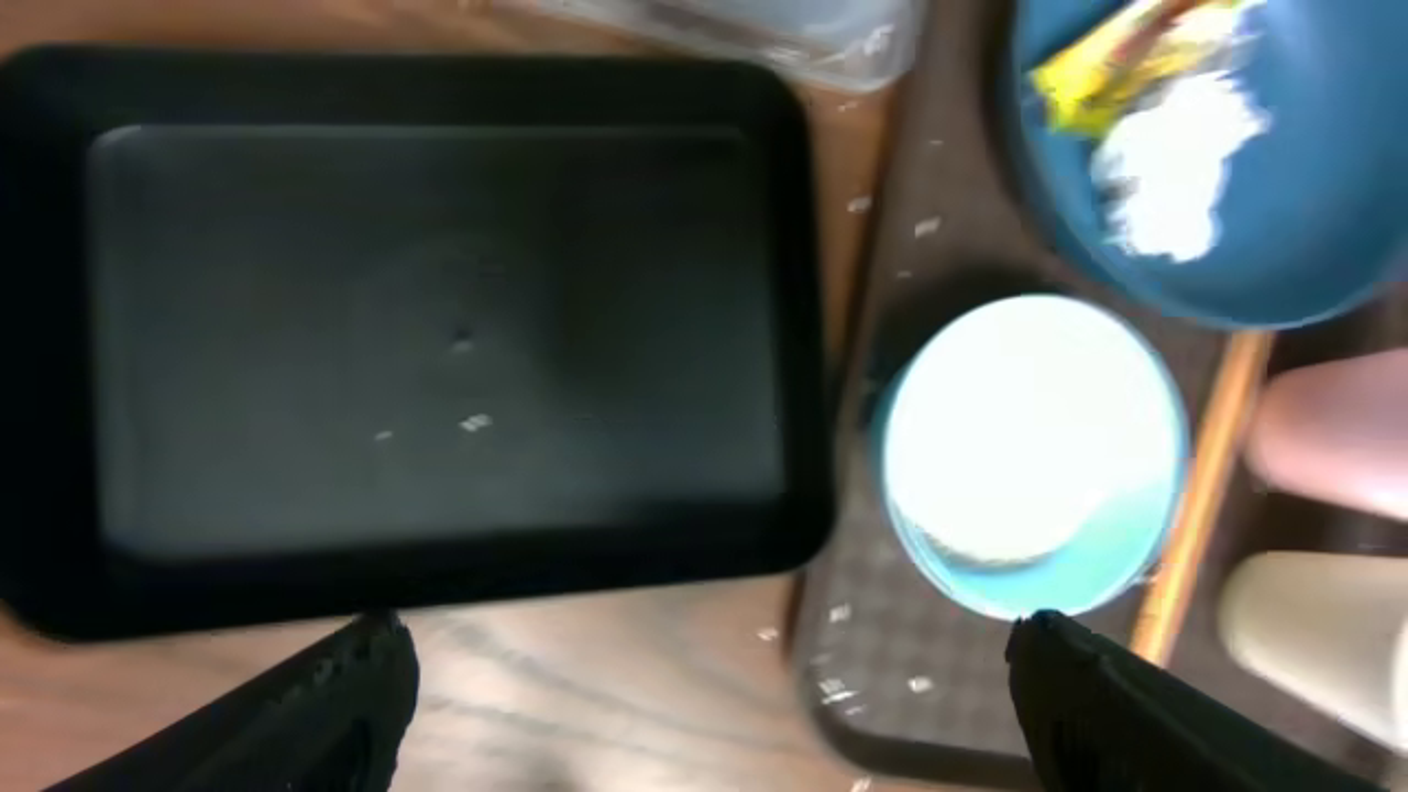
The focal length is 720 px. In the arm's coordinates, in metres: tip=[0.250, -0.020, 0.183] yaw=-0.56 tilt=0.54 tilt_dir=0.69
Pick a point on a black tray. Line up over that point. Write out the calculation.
Black tray: at (412, 317)
Spot straight below the gripper: (615, 504)
Offset right in the image ≈ -0.079 m
Offset up in the image ≈ 0.071 m
Image right, in the arm's axes = (cos(yaw), sin(yaw)) = (cos(-0.56), sin(-0.56)) = (0.847, -0.531)
Image up, in the arm's axes = (-sin(yaw), cos(yaw)) = (0.531, 0.847)
Move = offset right × image right + offset up × image up = -0.079 × (0.847, -0.531) + 0.071 × (0.531, 0.847) = (-0.029, 0.102) m
New position = tip + move = (0.250, -0.020) + (-0.029, 0.102) = (0.221, 0.082) m
Length of the move = √((-0.029)² + 0.102²) = 0.106 m
Lined up to begin with (within 0.02 m)? 0.106 ≥ 0.02, so no
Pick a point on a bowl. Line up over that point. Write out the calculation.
Bowl: at (1307, 254)
Spot straight below the gripper: (615, 504)
Offset right in the image ≈ 0.295 m
Offset up in the image ≈ 0.109 m
Image right, in the arm's axes = (cos(yaw), sin(yaw)) = (cos(-0.56), sin(-0.56)) = (0.847, -0.531)
Image up, in the arm's axes = (-sin(yaw), cos(yaw)) = (0.531, 0.847)
Move = offset right × image right + offset up × image up = 0.295 × (0.847, -0.531) + 0.109 × (0.531, 0.847) = (0.308, -0.064) m
New position = tip + move = (0.250, -0.020) + (0.308, -0.064) = (0.558, -0.084) m
Length of the move = √(0.308² + (-0.064)²) = 0.315 m
Lined up to begin with (within 0.02 m)? 0.315 ≥ 0.02, so no
